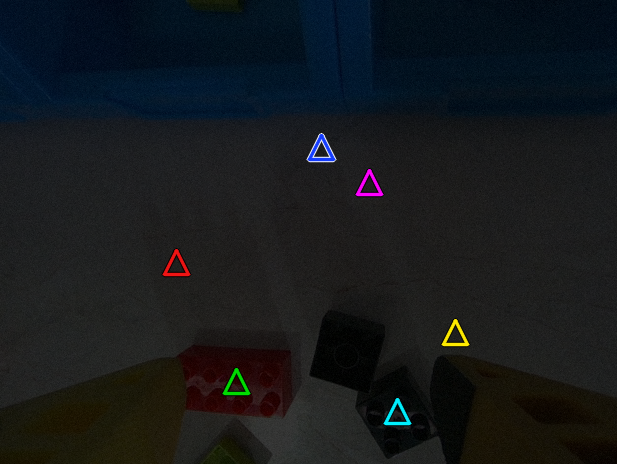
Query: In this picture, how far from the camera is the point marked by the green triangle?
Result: 20.7 cm
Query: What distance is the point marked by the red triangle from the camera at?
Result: 23.7 cm
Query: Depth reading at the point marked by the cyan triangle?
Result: 19.5 cm
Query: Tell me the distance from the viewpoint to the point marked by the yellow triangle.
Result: 20.6 cm
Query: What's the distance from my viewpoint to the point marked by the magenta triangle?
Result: 21.2 cm
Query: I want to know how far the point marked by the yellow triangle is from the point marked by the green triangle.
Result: 12.0 cm
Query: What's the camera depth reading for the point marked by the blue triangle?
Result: 21.7 cm
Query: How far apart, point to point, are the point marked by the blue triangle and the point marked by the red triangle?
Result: 11.2 cm
